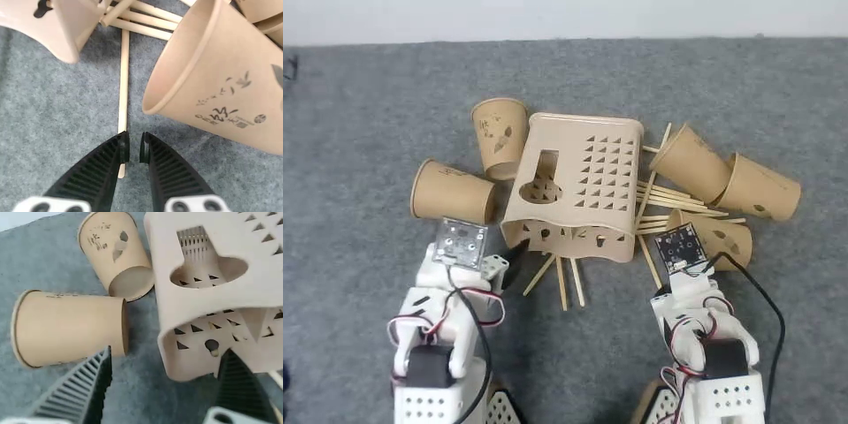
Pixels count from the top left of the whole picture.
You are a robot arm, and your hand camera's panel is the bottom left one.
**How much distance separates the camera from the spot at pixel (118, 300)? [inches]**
7.5 in.

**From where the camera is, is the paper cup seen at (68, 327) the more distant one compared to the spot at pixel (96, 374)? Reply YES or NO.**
YES.

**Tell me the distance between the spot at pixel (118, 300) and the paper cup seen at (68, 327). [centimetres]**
4.7 cm.

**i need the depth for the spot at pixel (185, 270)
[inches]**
9.4 in.

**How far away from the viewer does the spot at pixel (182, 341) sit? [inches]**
8.2 in.

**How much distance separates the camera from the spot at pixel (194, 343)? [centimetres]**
20.5 cm.

